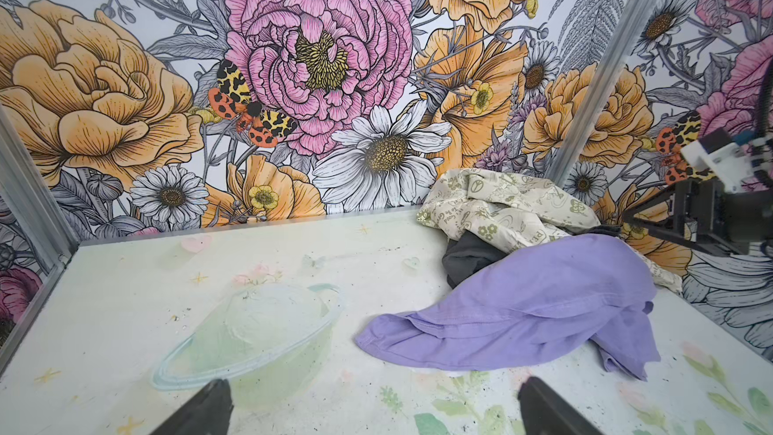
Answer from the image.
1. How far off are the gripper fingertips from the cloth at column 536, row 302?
Around 44.6 cm to the cloth at column 536, row 302.
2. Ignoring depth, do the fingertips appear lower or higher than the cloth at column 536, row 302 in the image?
The fingertips are lower in the image.
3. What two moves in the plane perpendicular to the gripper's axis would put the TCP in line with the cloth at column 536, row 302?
You'd move 25.1 cm to the right and 21.5 cm down.
